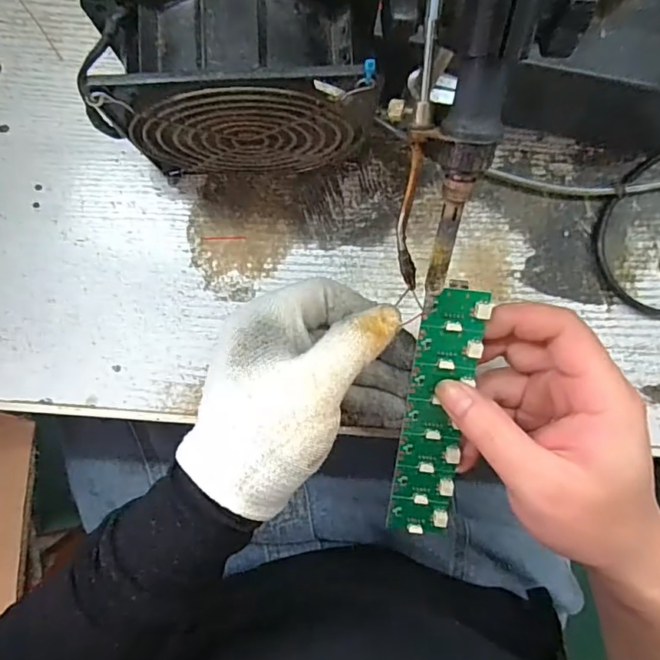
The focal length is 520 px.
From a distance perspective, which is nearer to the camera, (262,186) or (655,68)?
(655,68)

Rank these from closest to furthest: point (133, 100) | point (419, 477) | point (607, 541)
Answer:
point (133, 100) < point (607, 541) < point (419, 477)

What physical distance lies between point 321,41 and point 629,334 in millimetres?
246

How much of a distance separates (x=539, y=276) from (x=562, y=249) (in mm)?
22

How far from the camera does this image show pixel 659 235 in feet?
1.066

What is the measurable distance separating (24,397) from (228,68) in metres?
0.231

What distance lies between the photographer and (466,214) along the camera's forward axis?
322mm

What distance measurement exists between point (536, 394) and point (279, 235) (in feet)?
0.553

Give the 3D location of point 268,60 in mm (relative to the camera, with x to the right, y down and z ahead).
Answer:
(-25, -106, 199)

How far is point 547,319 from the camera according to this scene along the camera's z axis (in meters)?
0.244

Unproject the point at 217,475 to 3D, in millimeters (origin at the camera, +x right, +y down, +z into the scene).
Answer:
(-50, 63, 225)

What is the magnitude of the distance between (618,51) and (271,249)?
0.669 ft

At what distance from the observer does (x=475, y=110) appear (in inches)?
7.43

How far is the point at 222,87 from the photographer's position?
20.5 centimetres

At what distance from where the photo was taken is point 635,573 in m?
0.249

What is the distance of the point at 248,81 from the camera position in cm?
20.1

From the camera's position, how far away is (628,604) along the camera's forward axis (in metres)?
0.262

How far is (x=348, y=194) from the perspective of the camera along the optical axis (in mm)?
318

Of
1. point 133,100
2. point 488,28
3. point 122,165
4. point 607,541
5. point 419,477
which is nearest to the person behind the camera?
point 488,28

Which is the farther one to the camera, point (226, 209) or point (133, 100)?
point (226, 209)

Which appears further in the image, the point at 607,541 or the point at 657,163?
the point at 657,163

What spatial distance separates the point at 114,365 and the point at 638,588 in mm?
296

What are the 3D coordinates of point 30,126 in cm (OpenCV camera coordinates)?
(-18.9, -12.8, 30.8)
